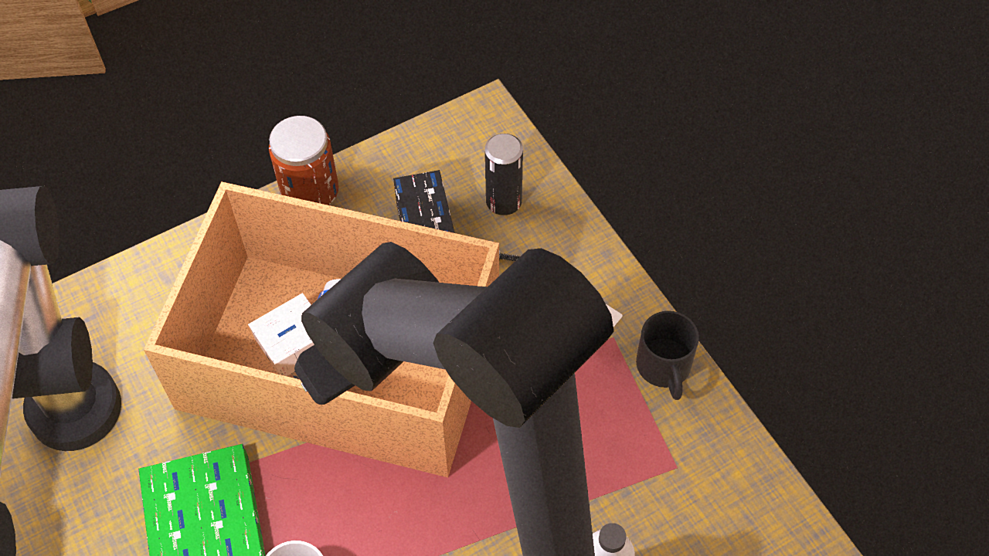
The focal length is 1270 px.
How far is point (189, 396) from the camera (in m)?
1.645
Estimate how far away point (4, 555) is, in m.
1.342
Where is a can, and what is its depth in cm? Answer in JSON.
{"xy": [504, 174], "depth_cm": 176.6}
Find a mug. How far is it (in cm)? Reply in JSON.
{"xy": [667, 344], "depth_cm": 174.1}
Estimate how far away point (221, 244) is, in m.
1.706
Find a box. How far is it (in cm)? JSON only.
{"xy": [283, 334], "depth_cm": 163.3}
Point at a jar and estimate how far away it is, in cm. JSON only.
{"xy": [304, 160], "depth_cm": 175.6}
